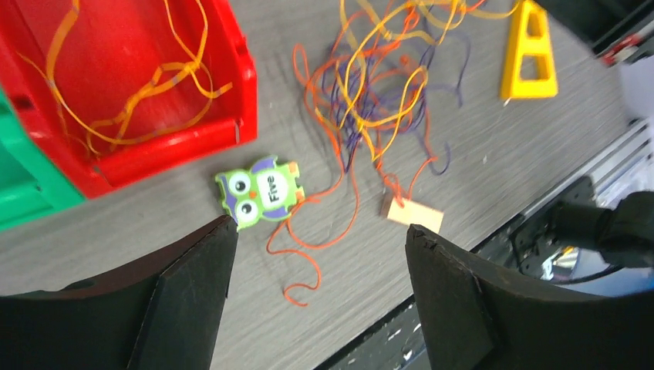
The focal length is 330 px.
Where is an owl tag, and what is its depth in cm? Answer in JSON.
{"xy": [262, 193], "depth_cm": 27.6}
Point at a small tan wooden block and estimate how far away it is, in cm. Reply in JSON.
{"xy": [416, 213], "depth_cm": 35.9}
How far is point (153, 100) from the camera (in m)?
0.249
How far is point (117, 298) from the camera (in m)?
0.064
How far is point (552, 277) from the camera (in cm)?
50.6
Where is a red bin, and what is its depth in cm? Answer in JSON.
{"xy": [119, 44], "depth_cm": 23.7}
